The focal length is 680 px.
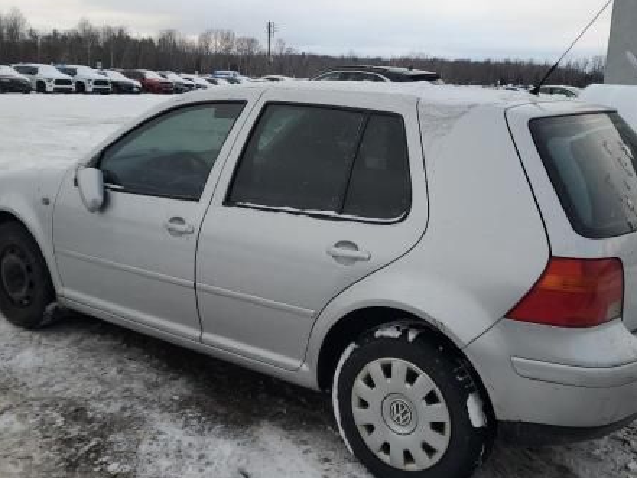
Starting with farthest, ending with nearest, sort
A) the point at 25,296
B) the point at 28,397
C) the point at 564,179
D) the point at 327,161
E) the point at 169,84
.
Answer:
the point at 169,84, the point at 25,296, the point at 28,397, the point at 327,161, the point at 564,179

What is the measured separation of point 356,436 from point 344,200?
3.29 feet

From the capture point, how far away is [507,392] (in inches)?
95.6

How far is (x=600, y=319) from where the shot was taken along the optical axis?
2.37 metres

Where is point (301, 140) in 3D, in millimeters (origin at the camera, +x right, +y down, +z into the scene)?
(-77, -441, 3073)

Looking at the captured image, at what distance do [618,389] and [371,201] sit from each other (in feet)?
3.82

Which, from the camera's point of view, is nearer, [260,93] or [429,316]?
[429,316]

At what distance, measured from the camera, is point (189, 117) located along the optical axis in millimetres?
3544

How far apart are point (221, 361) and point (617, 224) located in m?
2.37

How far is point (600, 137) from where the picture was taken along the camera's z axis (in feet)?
9.39

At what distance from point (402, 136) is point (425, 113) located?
0.43 ft

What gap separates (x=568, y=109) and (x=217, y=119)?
5.42ft

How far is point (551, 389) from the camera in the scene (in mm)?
2358

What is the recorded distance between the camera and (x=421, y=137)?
271 centimetres

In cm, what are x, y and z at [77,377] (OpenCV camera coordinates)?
(-131, 76, 372)

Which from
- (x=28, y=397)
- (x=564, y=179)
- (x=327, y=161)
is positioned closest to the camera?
(x=564, y=179)

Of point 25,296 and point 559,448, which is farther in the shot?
point 25,296

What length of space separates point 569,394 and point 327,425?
1.32 metres

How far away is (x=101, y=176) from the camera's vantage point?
11.9ft

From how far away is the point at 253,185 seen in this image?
10.3 ft

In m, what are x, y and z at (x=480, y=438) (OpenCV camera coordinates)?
(0.62, 0.76, 2.54)

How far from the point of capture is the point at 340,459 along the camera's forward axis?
2978 mm

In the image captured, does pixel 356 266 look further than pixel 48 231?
No
